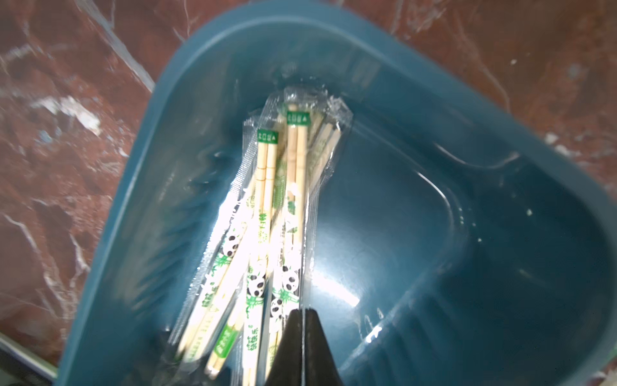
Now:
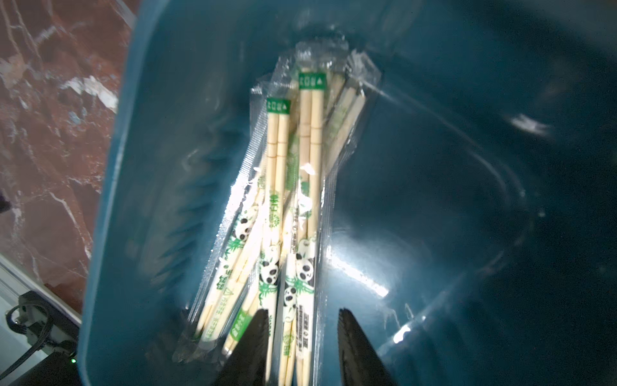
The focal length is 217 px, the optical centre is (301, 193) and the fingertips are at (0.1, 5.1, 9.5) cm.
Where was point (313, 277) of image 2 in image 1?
[298, 287]
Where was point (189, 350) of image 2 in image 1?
[169, 374]
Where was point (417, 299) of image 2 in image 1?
[387, 300]
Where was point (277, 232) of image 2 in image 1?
[265, 247]
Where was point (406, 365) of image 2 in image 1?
[381, 360]
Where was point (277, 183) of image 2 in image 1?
[265, 203]
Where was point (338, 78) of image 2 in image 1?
[318, 115]
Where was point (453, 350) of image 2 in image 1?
[417, 340]
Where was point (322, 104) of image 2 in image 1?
[306, 136]
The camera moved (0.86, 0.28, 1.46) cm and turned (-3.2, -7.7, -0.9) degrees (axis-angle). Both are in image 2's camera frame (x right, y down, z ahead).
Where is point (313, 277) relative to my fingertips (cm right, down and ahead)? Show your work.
In image 1: (298, 287)
Lens distortion: small
With the camera's turn undone = (298, 287) rotated by (3.2, 7.7, 0.9) degrees = (326, 274)
Shift in x = 326 − 313 = 13 px
Pixels from centre = 326 − 301 = 25 px
Depth = (focal length × move right − pixels from centre × move ahead) ÷ shift = (217 × 0.86 − 25 × 1.46) ÷ 13 = (186.62 − 36.5) ÷ 13 = 150.12 ÷ 13 = 11.5 cm
Right of the camera ≈ 0.6 cm
Down from the camera ≈ 4.1 cm
Offset = (right, down, depth) − fingertips = (0.6, 4.1, 11.5) − (0.1, 5.1, 9.5) = (0.5, -1.0, 2.0) cm
Between the fingers? no
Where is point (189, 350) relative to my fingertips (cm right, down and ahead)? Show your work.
In image 1: (169, 374)
Lens distortion: small
With the camera's turn undone = (169, 374) rotated by (3.2, 7.7, 0.9) degrees = (208, 342)
Shift in x = 208 − 189 = 19 px
Pixels from centre = 208 − 301 = -93 px
Depth = (focal length × move right − pixels from centre × move ahead) ÷ shift = (217 × 0.86 − (-93) × 1.46) ÷ 19 = (186.62 − (-135.78)) ÷ 19 = 322.4 ÷ 19 = 17.0 cm
Right of the camera ≈ -8.8 cm
Down from the camera ≈ 11.5 cm
Offset = (right, down, depth) − fingertips = (-8.8, 11.5, 17.0) − (0.1, 5.1, 9.5) = (-8.9, 6.4, 7.5) cm
Between the fingers? no
